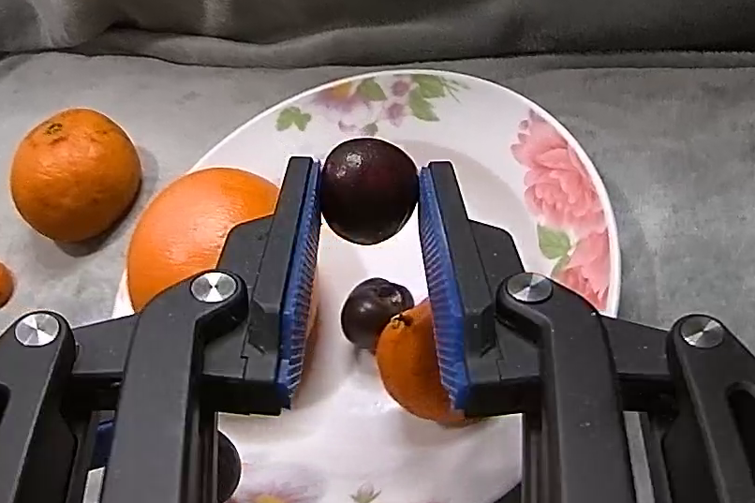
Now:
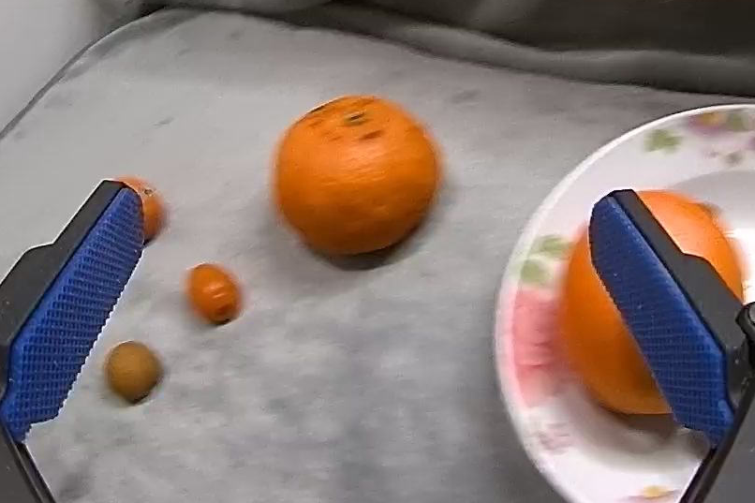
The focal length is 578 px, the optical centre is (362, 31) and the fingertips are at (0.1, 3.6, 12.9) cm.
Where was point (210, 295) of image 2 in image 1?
out of view
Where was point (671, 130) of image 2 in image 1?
[303, 107]
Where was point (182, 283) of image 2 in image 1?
out of view
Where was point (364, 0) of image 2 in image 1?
[133, 24]
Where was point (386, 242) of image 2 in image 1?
[95, 229]
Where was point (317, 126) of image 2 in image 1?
[30, 137]
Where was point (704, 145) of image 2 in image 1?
[338, 118]
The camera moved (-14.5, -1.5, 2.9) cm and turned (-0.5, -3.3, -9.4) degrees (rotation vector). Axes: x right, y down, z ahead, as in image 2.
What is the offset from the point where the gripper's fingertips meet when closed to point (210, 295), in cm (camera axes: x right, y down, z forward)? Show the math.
Same point in image 1: out of view, so can't triangulate
Estimated depth ≈ 22.8 cm
Right of the camera ≈ -6.7 cm
Down from the camera ≈ 11.6 cm
From the fingertips = (right, down, depth) - fingertips = (-6.7, 11.6, 22.8) - (0.1, 3.6, 12.9) = (-6.8, 8.0, 9.9) cm
Between the fingers? no
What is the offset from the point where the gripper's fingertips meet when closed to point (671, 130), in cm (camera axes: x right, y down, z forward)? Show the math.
Same point in image 1: (303, 107)
Lens distortion: too large to triangulate
Estimated depth ≈ 21.4 cm
Right of the camera ≈ 12.9 cm
Down from the camera ≈ 4.2 cm
From the fingertips = (right, down, depth) - fingertips = (12.9, 4.2, 21.4) - (0.1, 3.6, 12.9) = (12.8, 0.6, 8.5) cm
Between the fingers? no
